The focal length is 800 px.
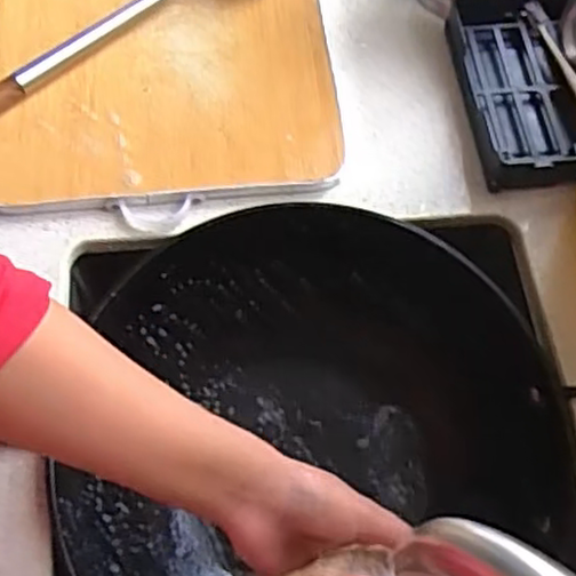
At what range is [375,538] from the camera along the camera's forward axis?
0.473 meters

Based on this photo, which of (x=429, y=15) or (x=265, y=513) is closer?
(x=265, y=513)

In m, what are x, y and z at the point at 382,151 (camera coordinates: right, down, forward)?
(0.078, -0.115, 0.665)

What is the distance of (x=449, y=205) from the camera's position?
2.118 feet

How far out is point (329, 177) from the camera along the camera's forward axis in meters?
0.633

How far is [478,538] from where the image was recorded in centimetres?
25.0

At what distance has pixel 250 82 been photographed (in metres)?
0.671

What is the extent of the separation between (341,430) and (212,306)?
143mm

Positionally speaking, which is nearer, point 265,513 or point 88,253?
point 265,513

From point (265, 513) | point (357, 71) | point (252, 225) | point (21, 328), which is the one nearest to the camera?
point (21, 328)

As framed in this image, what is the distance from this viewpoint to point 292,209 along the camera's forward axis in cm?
61.1

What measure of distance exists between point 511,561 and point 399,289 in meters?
0.414

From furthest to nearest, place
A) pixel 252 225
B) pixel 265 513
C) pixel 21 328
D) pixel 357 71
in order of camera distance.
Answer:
pixel 357 71, pixel 252 225, pixel 265 513, pixel 21 328

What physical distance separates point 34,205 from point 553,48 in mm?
463

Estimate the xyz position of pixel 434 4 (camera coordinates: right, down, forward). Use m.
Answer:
(0.138, -0.267, 0.739)

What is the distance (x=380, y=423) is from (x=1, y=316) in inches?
13.95

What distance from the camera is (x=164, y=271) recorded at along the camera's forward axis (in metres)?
0.605

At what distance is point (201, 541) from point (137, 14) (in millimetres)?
443

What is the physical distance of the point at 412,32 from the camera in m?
0.731

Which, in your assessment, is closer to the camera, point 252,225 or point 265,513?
point 265,513

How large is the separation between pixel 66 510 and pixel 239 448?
0.479 ft

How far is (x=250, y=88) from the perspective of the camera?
667mm

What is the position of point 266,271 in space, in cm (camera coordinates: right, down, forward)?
(-1.7, -1.4, 64.7)
